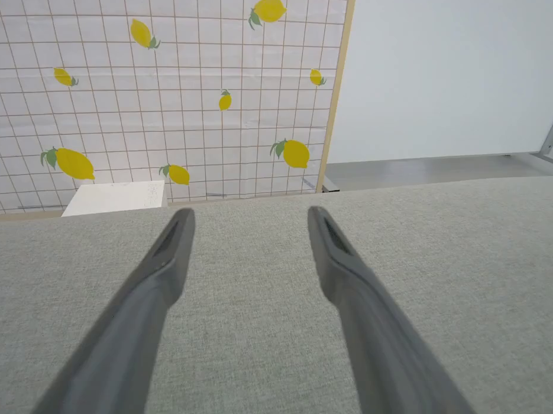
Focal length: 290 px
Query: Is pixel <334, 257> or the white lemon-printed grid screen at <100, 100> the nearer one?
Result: Pixel <334, 257>.
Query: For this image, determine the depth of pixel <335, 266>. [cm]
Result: 8.3 centimeters.
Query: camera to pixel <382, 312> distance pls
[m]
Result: 0.070 meters.
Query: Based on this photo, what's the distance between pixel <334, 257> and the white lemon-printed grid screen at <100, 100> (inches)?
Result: 28.6 inches.
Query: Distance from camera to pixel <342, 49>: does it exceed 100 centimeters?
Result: No.
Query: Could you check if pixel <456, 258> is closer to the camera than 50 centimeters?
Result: Yes.
